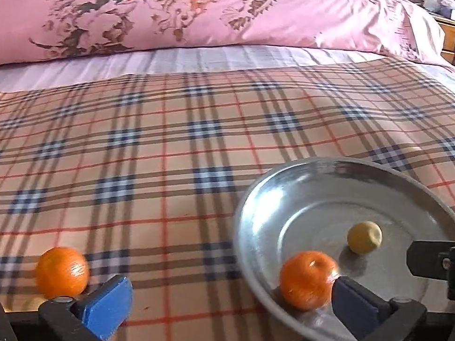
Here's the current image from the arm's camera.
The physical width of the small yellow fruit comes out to 0.031 m.
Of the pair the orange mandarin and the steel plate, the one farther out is the steel plate.
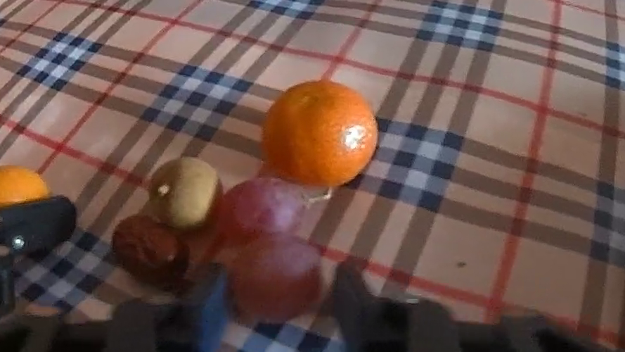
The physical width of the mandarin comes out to 0.042 m.
